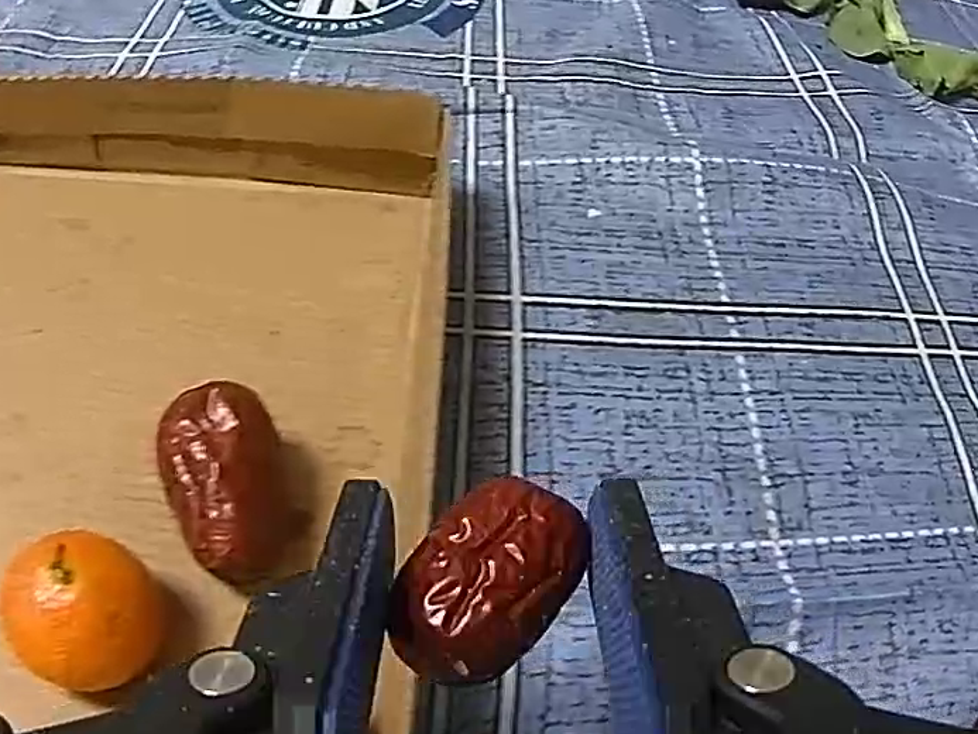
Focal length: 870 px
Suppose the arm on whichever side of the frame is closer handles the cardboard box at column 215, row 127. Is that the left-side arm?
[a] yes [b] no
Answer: [a] yes
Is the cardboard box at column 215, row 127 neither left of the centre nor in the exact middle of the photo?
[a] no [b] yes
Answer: [a] no
